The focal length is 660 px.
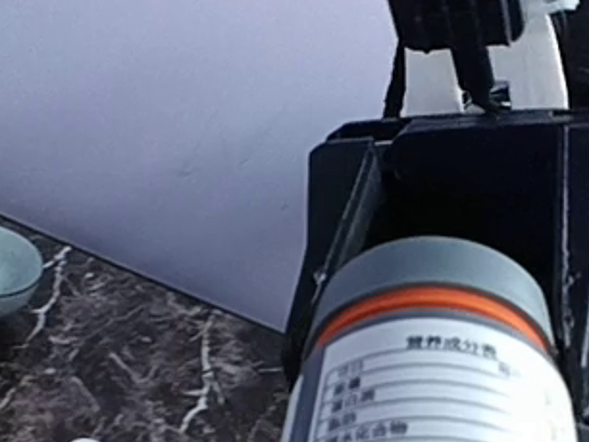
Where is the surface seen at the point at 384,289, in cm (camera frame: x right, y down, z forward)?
(1.5, 1.2, 11.2)

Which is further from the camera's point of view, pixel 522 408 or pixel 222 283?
pixel 222 283

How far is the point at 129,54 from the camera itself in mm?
690

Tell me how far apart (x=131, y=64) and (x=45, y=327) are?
296 millimetres

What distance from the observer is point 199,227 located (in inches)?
29.41

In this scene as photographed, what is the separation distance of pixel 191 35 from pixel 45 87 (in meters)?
0.181

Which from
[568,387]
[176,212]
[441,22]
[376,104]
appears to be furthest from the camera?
[176,212]

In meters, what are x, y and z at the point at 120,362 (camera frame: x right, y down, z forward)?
(-0.155, 0.119, 0.559)

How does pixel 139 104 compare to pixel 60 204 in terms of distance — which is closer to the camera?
pixel 139 104

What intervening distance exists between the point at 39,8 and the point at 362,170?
0.631 m

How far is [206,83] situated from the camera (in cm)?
69.1

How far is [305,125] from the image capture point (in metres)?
0.697

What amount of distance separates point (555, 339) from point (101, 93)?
2.183ft

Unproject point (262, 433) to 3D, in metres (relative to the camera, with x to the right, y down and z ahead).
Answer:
(-0.030, 0.181, 0.549)

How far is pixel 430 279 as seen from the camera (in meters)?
0.111

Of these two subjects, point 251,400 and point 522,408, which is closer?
point 522,408

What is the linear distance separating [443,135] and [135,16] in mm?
571

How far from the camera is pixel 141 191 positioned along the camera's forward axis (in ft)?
2.426

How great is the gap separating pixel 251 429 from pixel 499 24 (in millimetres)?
455

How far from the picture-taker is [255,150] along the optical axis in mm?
712

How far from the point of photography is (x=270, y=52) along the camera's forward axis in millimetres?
674

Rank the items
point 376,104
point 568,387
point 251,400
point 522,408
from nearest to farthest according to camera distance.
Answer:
point 522,408 → point 568,387 → point 251,400 → point 376,104

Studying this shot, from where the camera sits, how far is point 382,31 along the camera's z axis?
655 millimetres
